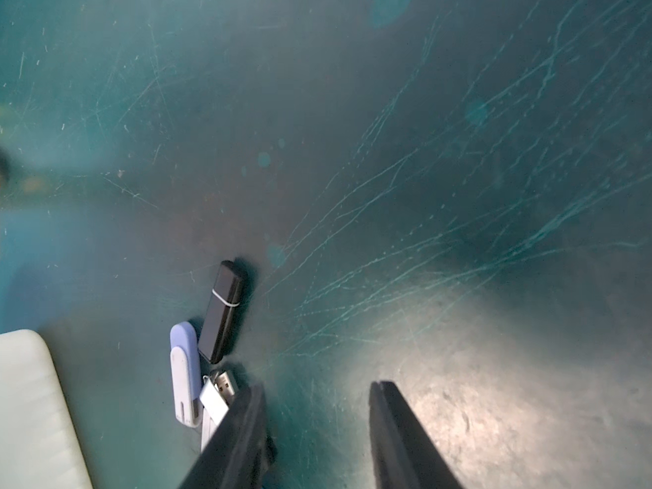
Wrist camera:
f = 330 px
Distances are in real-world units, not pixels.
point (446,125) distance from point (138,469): 31.4 centimeters
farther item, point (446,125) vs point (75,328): point (75,328)
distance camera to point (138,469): 26.5 centimeters
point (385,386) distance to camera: 9.7 centimeters
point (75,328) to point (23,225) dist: 13.3 centimeters
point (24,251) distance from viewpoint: 33.9 centimeters
